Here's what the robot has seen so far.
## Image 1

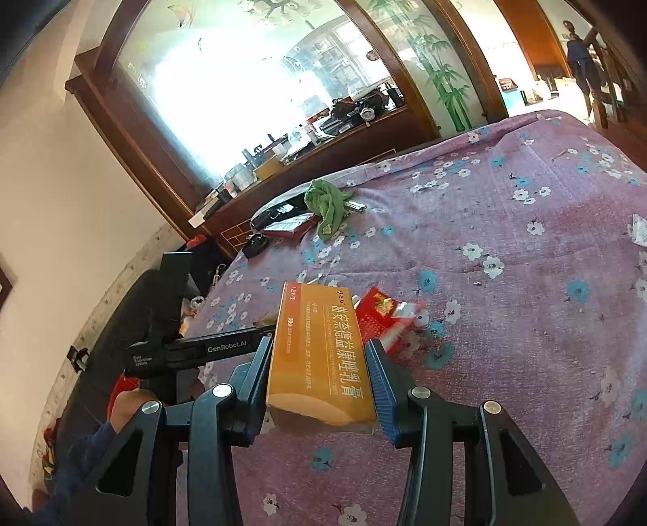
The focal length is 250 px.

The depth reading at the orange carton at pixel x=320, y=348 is 11 cm.
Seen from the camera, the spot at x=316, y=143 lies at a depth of 75 cm.
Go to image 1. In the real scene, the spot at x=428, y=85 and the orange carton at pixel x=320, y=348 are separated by 90 cm, point to point.
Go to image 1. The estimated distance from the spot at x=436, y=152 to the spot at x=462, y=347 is 42 cm.
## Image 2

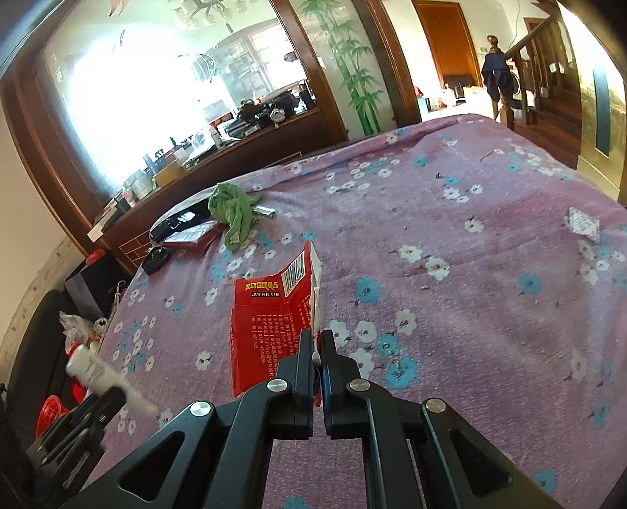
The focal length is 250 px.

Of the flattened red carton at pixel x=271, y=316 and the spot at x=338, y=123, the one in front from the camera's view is the flattened red carton at pixel x=271, y=316.
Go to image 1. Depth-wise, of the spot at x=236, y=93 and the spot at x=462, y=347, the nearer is the spot at x=462, y=347.
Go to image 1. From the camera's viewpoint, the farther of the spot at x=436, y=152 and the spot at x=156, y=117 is the spot at x=156, y=117.
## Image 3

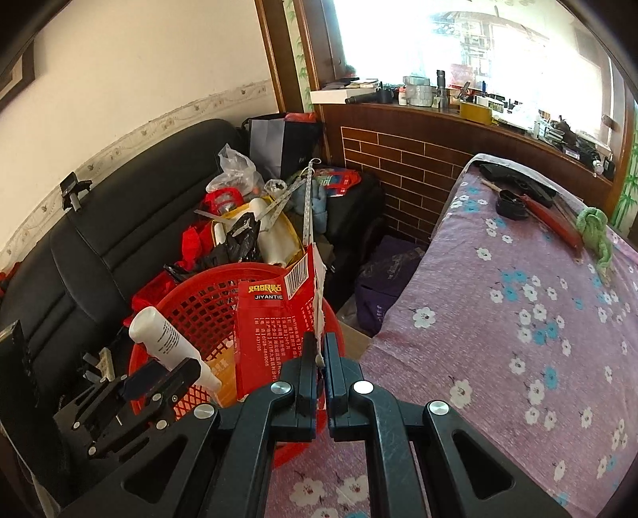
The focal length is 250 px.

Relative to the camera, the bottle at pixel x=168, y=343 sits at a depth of 15 cm.
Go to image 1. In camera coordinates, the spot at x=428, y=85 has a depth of 58 cm.
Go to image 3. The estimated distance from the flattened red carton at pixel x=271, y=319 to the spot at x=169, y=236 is 90 cm.
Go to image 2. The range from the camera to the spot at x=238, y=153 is 67 cm.
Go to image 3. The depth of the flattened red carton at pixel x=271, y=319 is 14 cm.
